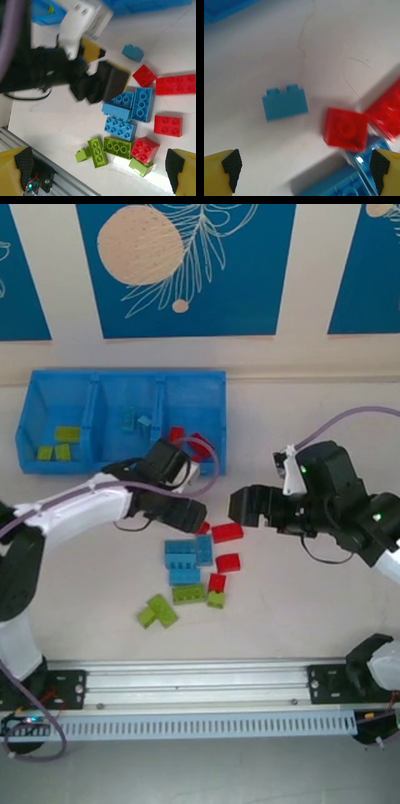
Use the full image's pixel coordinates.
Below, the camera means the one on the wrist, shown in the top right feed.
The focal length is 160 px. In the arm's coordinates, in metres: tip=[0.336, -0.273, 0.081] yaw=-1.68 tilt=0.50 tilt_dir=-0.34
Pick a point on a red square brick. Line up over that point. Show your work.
Red square brick: pixel (347, 128)
Spot straight below the gripper: (297, 136)
Gap right in the image ~ 0.040 m
Gap up in the image ~ 0.009 m
Image right, in the arm's axes = (cos(yaw), sin(yaw)) = (cos(-1.68), sin(-1.68)) = (-0.109, -0.994)
Image up, in the arm's axes = (-sin(yaw), cos(yaw)) = (0.994, -0.109)
Move = gap right * image right + gap up * image up = 0.040 * (-0.109, -0.994) + 0.009 * (0.994, -0.109) = (0.005, -0.041) m
Goal = tip + move = (0.336, -0.273) + (0.005, -0.041) = (0.341, -0.314) m
Length of the move = sqrt(0.005**2 + (-0.041)**2) = 0.041 m
Lined up already (within 0.02 m)? 0.041 >= 0.02, so no
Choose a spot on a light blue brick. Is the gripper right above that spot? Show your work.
Light blue brick: pixel (363, 157)
Spot straight below the gripper: (297, 136)
Gap right in the image ~ 0.056 m
Gap up in the image ~ -0.016 m
Image right, in the arm's axes = (cos(yaw), sin(yaw)) = (cos(-1.68), sin(-1.68)) = (-0.109, -0.994)
Image up, in the arm's axes = (-sin(yaw), cos(yaw)) = (0.994, -0.109)
Move = gap right * image right + gap up * image up = 0.056 * (-0.109, -0.994) + (-0.016) * (0.994, -0.109) = (-0.022, -0.054) m
Goal = tip + move = (0.336, -0.273) + (-0.022, -0.054) = (0.314, -0.327) m
Length of the move = sqrt((-0.022)**2 + (-0.054)**2) = 0.058 m
Lined up (within 0.02 m)? 0.058 >= 0.02, so no
